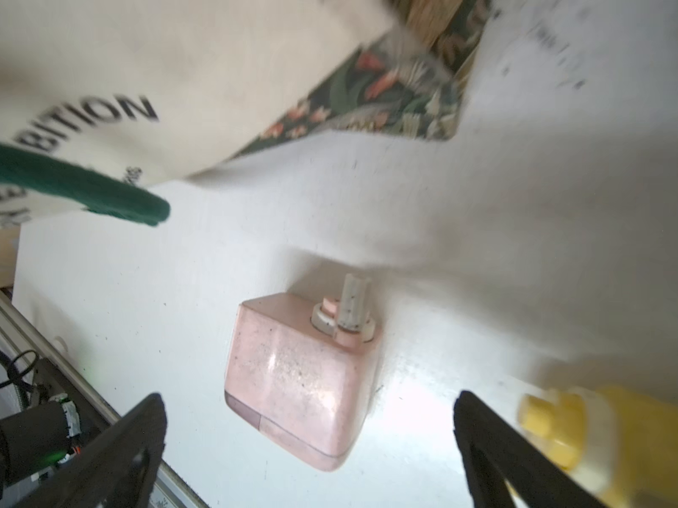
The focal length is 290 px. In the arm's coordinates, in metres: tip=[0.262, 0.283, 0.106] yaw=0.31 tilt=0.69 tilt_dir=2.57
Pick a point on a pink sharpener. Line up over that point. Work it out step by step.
Pink sharpener: pixel (301, 367)
Spot straight below the gripper: (340, 375)
Offset right in the picture ≈ -0.020 m
Offset up in the picture ≈ 0.000 m
Picture right, in the arm's axes = (cos(yaw), sin(yaw)) = (cos(0.31), sin(0.31)) = (0.952, 0.305)
Picture up, in the arm's axes = (-sin(yaw), cos(yaw)) = (-0.305, 0.952)
Move = offset right × picture right + offset up × picture up = -0.020 × (0.952, 0.305) + 0.000 × (-0.305, 0.952) = (-0.019, -0.006) m
Goal = tip + move = (0.262, 0.283) + (-0.019, -0.006) = (0.243, 0.277) m
Distance to move = √((-0.019)² + (-0.006)²) = 0.01992 m
Lined up already (within 0.02 m)? 0.01992 < 0.02, so yes
